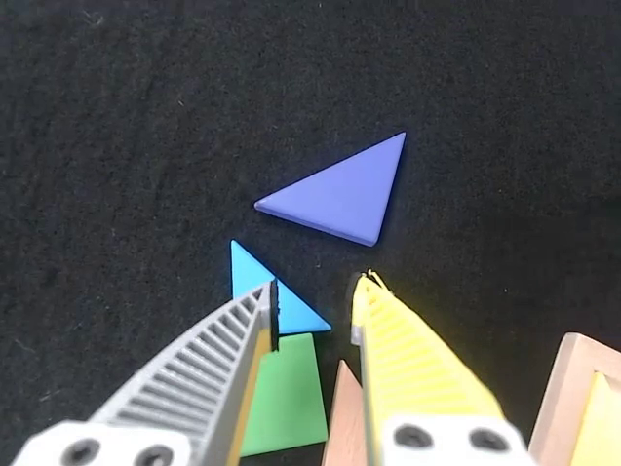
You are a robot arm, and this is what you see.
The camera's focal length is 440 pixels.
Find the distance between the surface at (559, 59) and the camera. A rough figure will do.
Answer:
20 centimetres
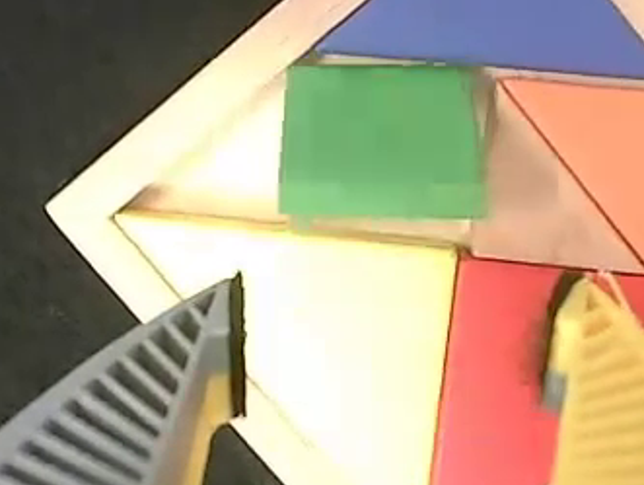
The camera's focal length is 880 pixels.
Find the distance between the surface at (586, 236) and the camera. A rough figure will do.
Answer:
17 centimetres
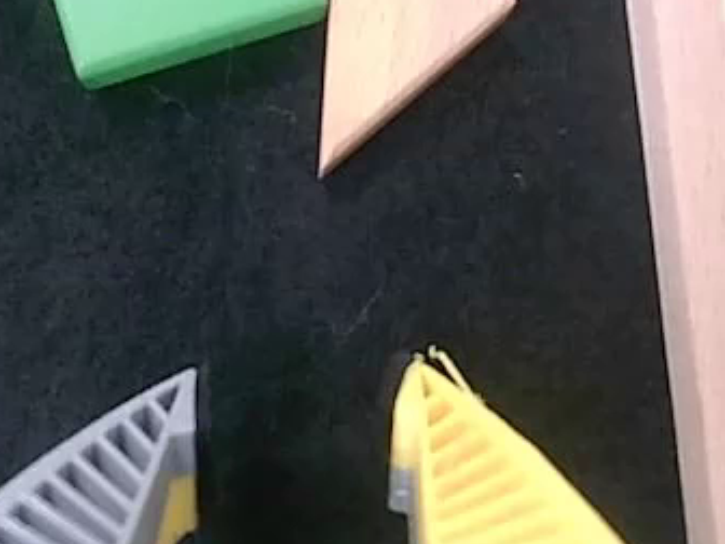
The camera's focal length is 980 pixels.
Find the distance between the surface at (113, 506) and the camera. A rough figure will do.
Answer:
10 centimetres
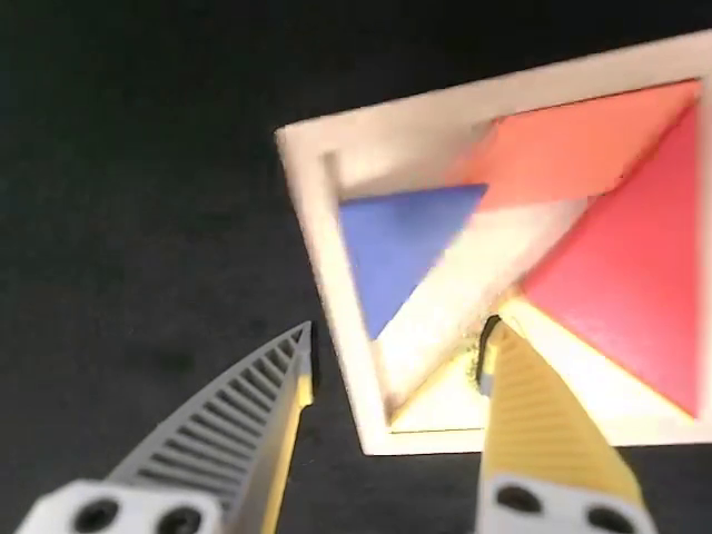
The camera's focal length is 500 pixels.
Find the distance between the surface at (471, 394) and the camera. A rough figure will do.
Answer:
17 centimetres
